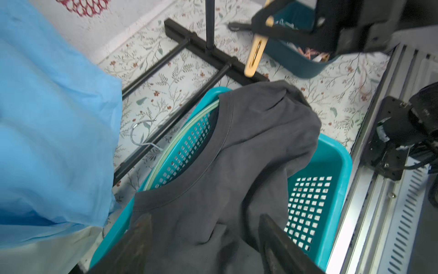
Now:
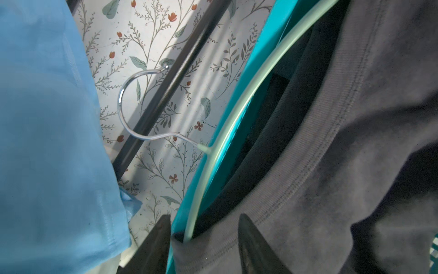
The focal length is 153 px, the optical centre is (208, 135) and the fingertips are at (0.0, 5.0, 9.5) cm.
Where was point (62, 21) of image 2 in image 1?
[116, 103]
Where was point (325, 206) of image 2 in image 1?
[210, 179]
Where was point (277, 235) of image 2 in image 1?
[190, 198]
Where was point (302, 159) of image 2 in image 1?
[205, 160]
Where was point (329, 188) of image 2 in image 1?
[213, 171]
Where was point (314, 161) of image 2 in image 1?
[210, 161]
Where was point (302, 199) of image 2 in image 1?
[203, 178]
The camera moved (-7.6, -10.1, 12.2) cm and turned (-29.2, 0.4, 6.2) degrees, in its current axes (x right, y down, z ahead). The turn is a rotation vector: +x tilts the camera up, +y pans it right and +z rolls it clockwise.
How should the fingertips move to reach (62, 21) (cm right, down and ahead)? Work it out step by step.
Same point in image 1: (116, 103)
Lens distortion: small, but non-square pixels can throw off triangulation
Depth ≈ 17.5 cm
Right of the camera ≈ -16.7 cm
Down from the camera ≈ -12.3 cm
From the fingertips = (right, down, depth) - fingertips = (-16.7, -12.3, 17.5) - (0.0, 5.0, 9.5) = (-16.7, -17.3, 8.0) cm
Between the fingers? no
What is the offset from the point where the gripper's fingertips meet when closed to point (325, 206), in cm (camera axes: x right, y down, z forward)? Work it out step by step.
Same point in image 1: (210, 179)
Lens distortion: small
With the camera's turn undone = (210, 179) rotated by (29.2, -0.4, -6.2) degrees = (209, 99)
Disparity in x = 209 - 325 = -116 px
Pixels from centre = 209 - 208 = 1 px
Depth = (focal length * move right - pixels from centre * move ahead) / disparity = (153 * (-7.6) - 1 * 12.2) / (-116) = (-1162.8 - 12.2) / (-116) = -1175 / (-116) = 10.1 cm
Right of the camera ≈ 7.8 cm
Down from the camera ≈ 4.4 cm
From the fingertips = (right, down, depth) - fingertips = (7.8, 4.4, 10.1) - (0.0, 5.0, 9.5) = (7.8, -0.6, 0.6) cm
Between the fingers? no
